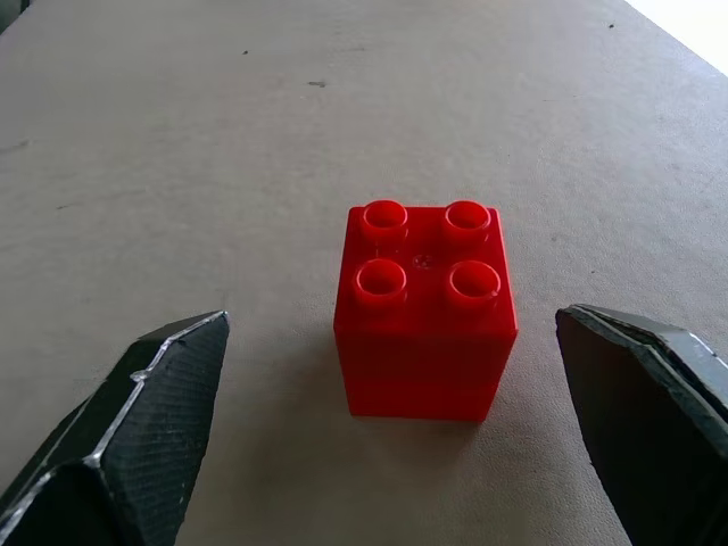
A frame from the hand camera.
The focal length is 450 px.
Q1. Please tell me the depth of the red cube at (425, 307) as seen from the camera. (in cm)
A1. 8.1 cm

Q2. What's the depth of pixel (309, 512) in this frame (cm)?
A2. 9.1 cm

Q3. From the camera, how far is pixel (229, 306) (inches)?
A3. 5.0 in

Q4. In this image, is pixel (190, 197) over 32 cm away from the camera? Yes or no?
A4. no

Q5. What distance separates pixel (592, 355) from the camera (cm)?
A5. 8.3 cm

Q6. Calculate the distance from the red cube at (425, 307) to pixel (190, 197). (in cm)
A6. 11.0 cm

